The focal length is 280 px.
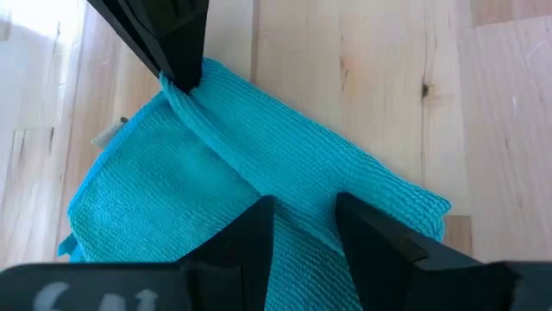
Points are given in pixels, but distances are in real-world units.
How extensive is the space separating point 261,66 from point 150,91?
2.54 inches

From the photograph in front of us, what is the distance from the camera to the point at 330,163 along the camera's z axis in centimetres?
10.6

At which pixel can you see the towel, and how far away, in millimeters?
(304, 212), 108 millimeters

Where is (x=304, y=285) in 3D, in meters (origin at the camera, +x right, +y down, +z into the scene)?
(0.010, 0.049, 0.107)

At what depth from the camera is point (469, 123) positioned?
0.330 feet

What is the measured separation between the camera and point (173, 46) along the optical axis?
0.355ft

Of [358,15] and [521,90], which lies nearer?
[521,90]

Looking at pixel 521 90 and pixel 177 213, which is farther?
pixel 177 213

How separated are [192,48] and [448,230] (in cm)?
12.1

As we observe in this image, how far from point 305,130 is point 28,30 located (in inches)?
8.33

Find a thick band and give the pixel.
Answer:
(328,164)

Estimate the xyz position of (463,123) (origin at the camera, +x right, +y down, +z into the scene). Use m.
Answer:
(0.068, -0.013, 0.101)

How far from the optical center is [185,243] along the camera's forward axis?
0.389 feet

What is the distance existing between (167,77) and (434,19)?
0.366 ft

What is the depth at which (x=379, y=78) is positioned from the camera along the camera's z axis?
11.2 cm

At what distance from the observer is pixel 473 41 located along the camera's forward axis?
0.102 meters

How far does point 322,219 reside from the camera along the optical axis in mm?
107

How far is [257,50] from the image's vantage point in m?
0.131
